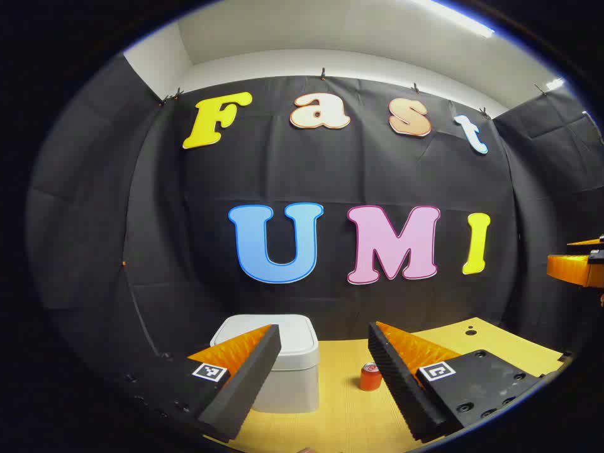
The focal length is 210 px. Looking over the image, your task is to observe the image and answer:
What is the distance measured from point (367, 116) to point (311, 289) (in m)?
0.800

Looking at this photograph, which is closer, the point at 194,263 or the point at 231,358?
the point at 231,358

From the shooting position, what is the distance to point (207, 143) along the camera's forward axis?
27.98 inches

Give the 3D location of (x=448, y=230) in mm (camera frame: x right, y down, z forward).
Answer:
(566, 14, 635)

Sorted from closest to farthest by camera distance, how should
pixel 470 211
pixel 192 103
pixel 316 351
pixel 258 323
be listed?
1. pixel 316 351
2. pixel 258 323
3. pixel 470 211
4. pixel 192 103

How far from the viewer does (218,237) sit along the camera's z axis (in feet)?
2.304

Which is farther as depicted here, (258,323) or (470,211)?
(470,211)

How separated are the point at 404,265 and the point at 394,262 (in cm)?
5.3

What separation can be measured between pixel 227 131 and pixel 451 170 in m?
0.947

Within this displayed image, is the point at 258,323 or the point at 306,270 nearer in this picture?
the point at 258,323

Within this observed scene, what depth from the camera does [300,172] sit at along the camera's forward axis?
2.242 feet

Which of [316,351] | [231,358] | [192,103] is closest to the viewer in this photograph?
[231,358]

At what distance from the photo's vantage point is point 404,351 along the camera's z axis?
0.077m

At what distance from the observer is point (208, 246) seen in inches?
27.88

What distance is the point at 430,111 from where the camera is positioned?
25.58 inches

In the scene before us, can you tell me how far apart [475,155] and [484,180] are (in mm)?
145

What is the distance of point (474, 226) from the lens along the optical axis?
623 millimetres

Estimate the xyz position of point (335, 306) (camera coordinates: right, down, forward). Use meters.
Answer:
(0.118, 0.340, 0.696)

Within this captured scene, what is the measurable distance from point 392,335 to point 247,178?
27.66 inches

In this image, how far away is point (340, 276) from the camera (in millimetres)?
681

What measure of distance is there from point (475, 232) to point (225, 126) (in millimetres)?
1177

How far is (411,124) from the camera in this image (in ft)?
2.148

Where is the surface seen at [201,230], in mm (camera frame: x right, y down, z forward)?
(-390, 15, 708)
